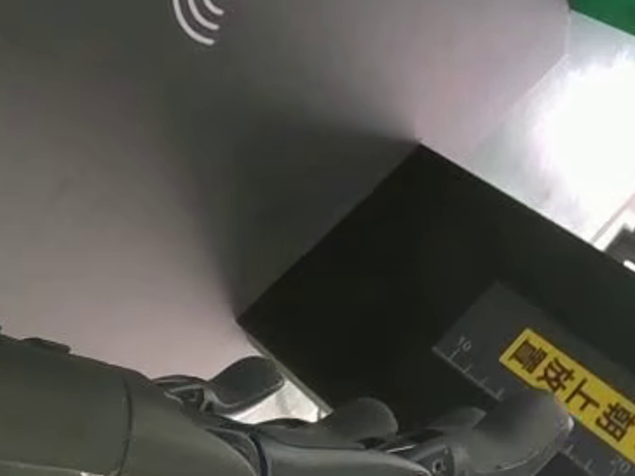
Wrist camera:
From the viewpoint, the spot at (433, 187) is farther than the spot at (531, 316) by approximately four centimetres.
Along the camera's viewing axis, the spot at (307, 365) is twenty-eight centimetres out.
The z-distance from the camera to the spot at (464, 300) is twenty-eight centimetres.
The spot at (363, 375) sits twenty-seven centimetres from the camera.
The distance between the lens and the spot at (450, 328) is twenty-seven centimetres.
